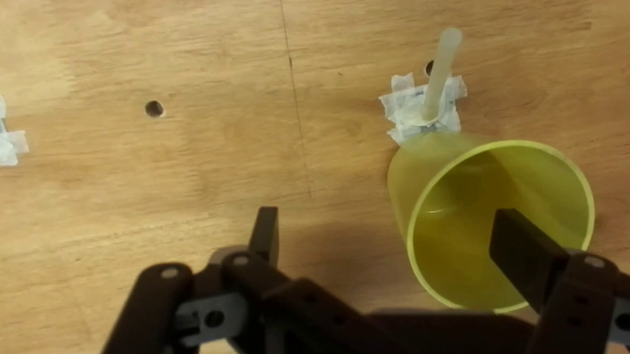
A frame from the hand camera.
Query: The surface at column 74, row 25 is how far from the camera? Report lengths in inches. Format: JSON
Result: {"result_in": 8}
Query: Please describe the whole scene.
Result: A yellow cup with its open end in view is on a light brown wooden surface, with a pale stick-like piece and some whitish tape beside it. The wood has small dark holes and a thin dark line across it. Dark gripper fingers reach in from the bottom of the view.
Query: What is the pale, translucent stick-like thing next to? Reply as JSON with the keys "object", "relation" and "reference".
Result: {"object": "pale stick-like thing", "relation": "next to", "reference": "yellow cup"}
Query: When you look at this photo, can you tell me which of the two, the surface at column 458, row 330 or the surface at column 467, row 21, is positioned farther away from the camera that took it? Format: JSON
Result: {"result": "surface at column 467, row 21"}
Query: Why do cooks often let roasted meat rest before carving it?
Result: Resting helps the meat hold on to more of its juices when it is cut.
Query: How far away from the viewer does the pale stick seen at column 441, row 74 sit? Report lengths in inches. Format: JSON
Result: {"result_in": 6}
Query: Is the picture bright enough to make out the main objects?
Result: Yes, the scene is lit well enough to see the main objects clearly.
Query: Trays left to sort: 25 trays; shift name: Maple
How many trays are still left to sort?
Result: 25 trays
